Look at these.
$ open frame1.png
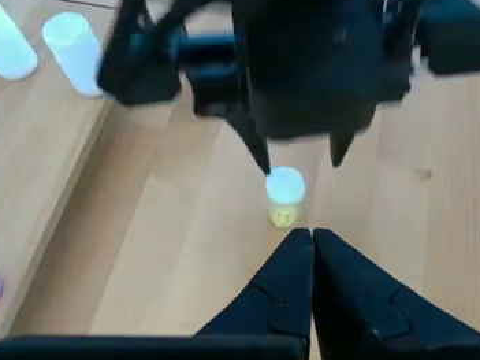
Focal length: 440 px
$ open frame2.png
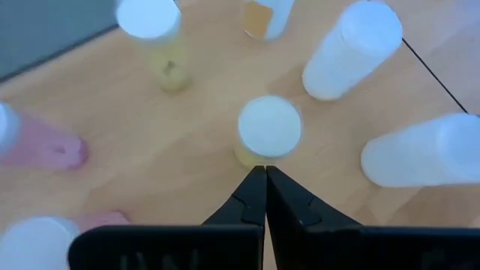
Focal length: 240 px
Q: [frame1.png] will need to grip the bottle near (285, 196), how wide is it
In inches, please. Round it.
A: Approx. 1 inch.
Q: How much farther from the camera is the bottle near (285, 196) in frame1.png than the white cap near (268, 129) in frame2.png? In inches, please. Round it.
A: 8 inches.
